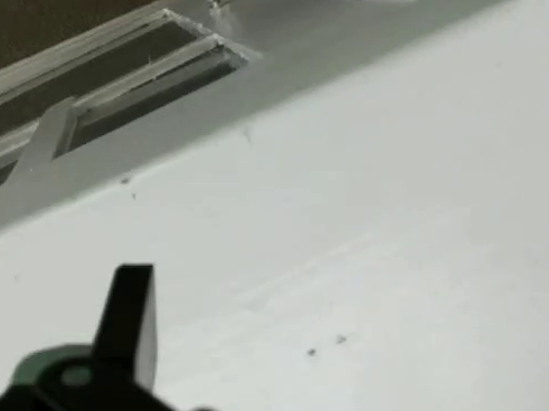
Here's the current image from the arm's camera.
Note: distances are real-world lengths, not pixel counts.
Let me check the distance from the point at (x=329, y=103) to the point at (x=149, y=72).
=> 403 millimeters
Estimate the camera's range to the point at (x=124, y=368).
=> 123 millimeters
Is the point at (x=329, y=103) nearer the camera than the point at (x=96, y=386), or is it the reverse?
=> the point at (x=96, y=386)
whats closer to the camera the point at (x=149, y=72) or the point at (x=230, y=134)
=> the point at (x=230, y=134)
